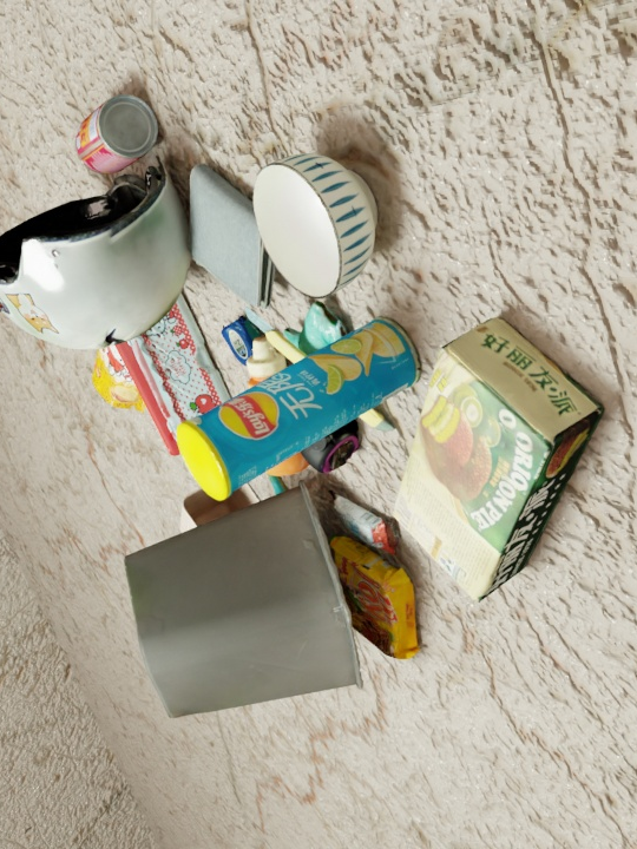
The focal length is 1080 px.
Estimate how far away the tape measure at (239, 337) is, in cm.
116.6
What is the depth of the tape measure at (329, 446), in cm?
108.1
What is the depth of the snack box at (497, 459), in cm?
86.9
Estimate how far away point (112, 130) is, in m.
1.111
